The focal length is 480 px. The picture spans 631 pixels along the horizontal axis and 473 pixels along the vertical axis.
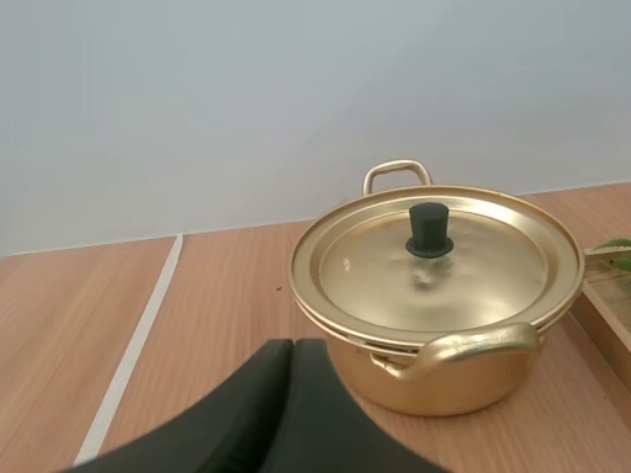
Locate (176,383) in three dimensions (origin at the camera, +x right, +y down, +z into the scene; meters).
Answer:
(-0.091, 0.098, 0.320)

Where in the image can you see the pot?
[444, 372]

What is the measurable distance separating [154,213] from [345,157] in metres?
0.200

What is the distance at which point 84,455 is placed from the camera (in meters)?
0.279

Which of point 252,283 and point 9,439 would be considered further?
point 252,283

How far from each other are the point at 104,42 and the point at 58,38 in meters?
0.036

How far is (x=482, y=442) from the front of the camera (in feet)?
0.809

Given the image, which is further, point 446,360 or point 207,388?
point 207,388

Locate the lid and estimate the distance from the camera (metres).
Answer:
(492, 256), 0.270 metres

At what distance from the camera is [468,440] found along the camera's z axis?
0.818 feet

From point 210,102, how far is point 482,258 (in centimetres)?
28.7

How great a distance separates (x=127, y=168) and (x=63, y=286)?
0.405ft

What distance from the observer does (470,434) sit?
25.2 centimetres

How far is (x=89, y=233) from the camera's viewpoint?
1.667 feet

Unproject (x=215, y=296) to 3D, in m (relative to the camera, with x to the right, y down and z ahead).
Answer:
(-0.083, 0.050, 0.405)

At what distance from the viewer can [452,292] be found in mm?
249

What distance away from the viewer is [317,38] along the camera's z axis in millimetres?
412

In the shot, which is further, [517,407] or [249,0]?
[249,0]

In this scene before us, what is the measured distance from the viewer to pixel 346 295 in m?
0.265
